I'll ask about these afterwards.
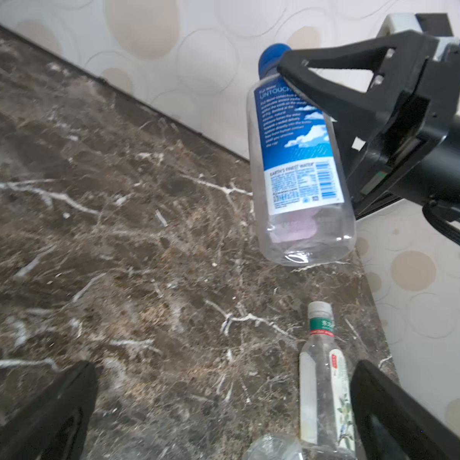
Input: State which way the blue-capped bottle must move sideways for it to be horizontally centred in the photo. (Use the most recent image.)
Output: Left
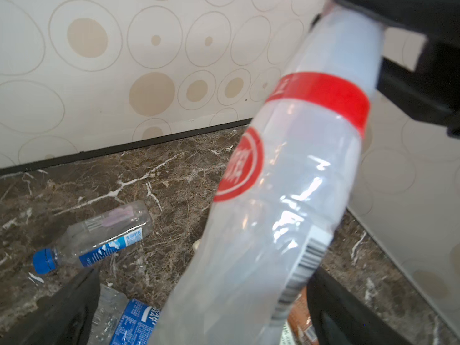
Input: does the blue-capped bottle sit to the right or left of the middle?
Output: Left
